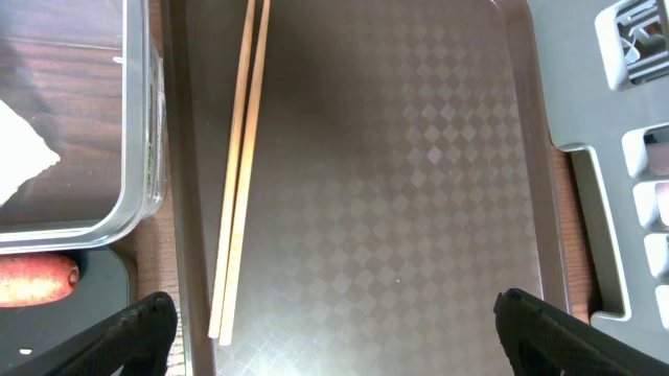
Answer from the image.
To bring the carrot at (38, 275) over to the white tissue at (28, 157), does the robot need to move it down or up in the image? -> up
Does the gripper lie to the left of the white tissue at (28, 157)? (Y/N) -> N
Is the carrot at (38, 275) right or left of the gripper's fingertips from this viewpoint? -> left
